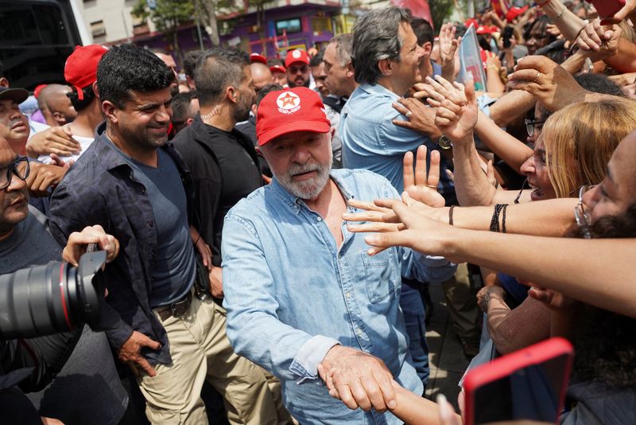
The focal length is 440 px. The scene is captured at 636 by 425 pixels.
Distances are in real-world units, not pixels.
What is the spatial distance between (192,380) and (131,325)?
1.74ft

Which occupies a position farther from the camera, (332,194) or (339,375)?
(332,194)

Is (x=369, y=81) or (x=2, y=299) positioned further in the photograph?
(x=369, y=81)

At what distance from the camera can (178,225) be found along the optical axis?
2559 mm

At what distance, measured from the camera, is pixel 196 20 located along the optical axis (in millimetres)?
31656

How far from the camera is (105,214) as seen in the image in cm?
219

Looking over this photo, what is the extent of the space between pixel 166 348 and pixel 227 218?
1043 millimetres

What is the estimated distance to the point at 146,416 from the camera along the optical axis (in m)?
2.71

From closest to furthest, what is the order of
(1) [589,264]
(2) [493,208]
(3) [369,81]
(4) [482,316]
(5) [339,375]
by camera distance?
1. (1) [589,264]
2. (5) [339,375]
3. (2) [493,208]
4. (3) [369,81]
5. (4) [482,316]

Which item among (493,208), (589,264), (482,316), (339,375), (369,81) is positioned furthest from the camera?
(482,316)

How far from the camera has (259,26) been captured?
33.6 meters

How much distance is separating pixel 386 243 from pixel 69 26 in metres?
7.36

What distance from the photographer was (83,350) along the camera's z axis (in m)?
1.96

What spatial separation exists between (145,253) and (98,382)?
64 cm

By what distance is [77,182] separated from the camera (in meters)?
2.16

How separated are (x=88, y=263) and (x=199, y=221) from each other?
65.6 inches

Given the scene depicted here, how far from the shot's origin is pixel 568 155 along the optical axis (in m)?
1.58

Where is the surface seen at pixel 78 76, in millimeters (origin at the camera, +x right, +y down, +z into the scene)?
(-1627, -920, 2998)

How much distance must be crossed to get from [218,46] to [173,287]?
2335 mm

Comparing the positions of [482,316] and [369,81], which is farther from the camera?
[482,316]

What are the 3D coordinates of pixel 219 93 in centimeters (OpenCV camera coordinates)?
(-74, -90, 333)

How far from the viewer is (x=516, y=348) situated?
1508 millimetres

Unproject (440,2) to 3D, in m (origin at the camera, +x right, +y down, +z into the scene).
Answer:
(10.37, -17.80, 37.53)
